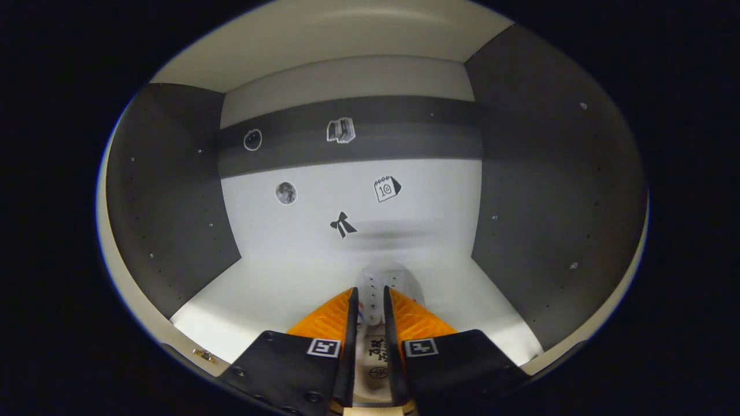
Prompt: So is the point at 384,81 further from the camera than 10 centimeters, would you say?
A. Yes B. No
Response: A

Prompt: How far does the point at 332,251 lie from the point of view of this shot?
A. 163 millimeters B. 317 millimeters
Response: B

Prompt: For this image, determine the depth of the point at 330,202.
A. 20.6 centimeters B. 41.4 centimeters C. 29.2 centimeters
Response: C

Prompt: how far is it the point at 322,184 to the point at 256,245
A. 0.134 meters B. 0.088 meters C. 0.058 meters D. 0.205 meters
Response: D

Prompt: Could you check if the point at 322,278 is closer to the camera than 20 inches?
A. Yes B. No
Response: A

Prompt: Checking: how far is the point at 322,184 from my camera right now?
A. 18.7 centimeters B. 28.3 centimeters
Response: B

